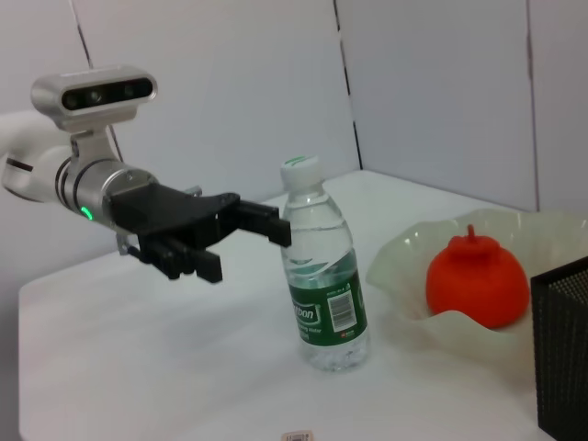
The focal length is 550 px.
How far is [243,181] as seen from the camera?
942mm

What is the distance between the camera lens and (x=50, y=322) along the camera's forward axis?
26.41 inches

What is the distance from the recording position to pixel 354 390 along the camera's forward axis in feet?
1.44

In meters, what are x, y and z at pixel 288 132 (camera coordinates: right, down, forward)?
(-0.019, -0.153, 0.954)

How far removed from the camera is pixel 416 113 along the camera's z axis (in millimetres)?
827

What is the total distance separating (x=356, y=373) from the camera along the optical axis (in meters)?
0.46

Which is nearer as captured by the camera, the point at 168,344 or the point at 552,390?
the point at 552,390

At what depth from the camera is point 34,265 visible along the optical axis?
32.89 inches

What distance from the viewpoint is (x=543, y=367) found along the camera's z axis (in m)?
0.34

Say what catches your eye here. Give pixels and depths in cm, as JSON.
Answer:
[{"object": "bottle", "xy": [323, 286], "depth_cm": 43.4}]

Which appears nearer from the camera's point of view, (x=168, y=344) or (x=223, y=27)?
(x=168, y=344)

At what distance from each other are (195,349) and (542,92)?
457 mm

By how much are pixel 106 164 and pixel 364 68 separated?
1.866ft

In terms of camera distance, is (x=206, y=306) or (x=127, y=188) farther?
(x=206, y=306)

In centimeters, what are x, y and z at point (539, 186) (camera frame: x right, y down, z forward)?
(28.3, -4.1, 66.2)

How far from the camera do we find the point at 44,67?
0.78 metres

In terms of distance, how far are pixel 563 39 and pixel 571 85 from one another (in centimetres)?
4.8

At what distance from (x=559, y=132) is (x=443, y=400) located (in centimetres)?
35.1
